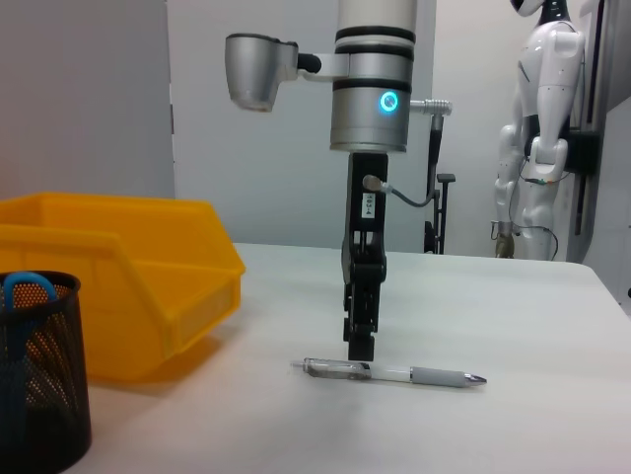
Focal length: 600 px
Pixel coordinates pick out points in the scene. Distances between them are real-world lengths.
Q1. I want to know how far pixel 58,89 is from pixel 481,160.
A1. 220 cm

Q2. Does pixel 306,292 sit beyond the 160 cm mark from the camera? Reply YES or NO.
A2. NO

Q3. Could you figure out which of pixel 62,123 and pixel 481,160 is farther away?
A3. pixel 481,160

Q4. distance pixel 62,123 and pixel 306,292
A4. 33 cm

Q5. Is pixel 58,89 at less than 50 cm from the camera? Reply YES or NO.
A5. NO

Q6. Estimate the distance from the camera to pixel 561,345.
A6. 53 cm

